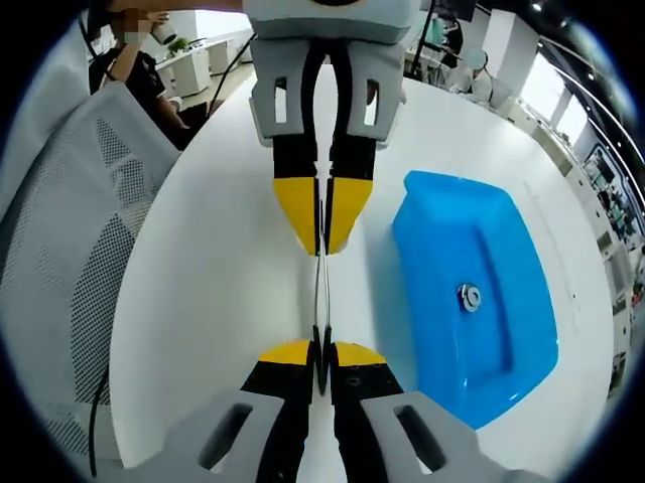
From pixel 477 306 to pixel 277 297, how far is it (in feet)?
0.492

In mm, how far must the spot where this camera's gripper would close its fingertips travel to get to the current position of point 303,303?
32

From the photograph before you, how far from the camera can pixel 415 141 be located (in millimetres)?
254

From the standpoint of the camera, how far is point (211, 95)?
200.9 centimetres

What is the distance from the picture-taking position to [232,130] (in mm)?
241

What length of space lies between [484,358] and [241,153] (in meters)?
0.313

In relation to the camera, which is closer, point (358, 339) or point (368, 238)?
point (358, 339)

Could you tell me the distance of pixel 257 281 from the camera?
0.144 metres

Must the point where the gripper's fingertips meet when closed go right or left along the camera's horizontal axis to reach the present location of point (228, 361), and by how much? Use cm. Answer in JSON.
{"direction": "left", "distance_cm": 6.6}

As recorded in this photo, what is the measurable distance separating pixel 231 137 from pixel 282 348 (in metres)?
0.256

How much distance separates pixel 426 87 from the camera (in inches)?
17.91

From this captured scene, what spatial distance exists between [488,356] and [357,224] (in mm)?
162

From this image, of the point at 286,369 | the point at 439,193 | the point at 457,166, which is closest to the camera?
the point at 286,369

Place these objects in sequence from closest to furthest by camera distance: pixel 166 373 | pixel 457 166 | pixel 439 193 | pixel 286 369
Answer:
pixel 286 369 < pixel 166 373 < pixel 439 193 < pixel 457 166

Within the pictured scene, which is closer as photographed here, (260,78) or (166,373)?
(260,78)

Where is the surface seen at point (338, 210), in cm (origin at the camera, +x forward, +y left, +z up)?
(11.0, -0.7, 1.9)

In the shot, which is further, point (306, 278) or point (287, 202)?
point (306, 278)

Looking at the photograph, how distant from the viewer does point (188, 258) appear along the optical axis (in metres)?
0.147

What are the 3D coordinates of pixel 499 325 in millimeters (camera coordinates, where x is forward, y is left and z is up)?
(132, -155, -70)

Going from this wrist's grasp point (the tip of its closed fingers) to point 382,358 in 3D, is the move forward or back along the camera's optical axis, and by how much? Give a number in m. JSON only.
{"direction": "back", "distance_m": 0.041}

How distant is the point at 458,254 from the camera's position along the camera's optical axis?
0.539 feet

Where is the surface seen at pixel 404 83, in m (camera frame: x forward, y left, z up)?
(0.431, -0.223, 0.455)

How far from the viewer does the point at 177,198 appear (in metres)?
0.177

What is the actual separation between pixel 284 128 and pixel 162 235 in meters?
0.151

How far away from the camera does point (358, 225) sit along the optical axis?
0.568ft

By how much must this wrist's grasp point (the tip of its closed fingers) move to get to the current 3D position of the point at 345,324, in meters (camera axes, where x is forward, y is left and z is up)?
(0.008, -0.010, 0.010)

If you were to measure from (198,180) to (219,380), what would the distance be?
0.190 m
